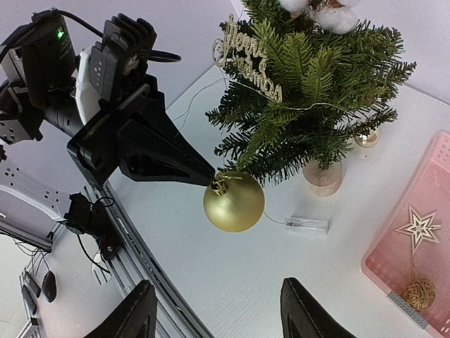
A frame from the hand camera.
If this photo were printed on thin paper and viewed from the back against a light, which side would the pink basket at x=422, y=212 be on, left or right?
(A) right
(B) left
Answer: B
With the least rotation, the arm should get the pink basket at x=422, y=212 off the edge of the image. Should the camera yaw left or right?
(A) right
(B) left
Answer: B
